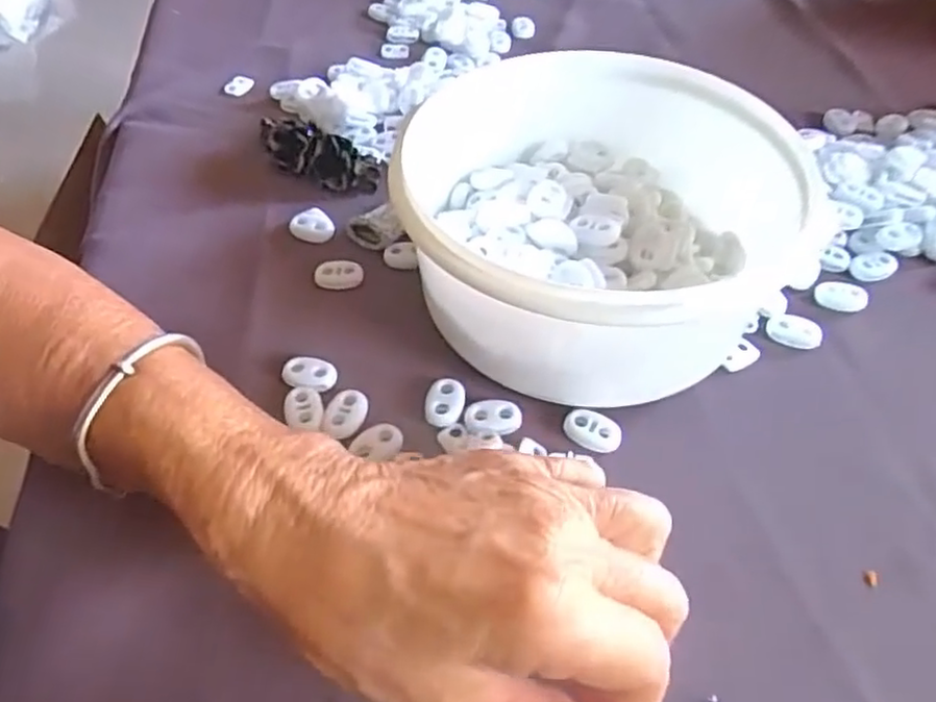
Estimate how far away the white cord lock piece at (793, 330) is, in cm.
30.8
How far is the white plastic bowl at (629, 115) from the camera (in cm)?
30.0
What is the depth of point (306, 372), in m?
0.292
